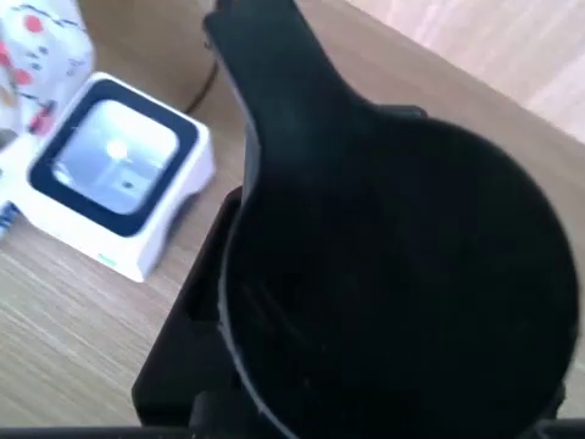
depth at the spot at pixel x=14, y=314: 0.264 metres.
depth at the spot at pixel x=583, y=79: 0.330 metres.
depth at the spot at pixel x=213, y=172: 0.325 metres.
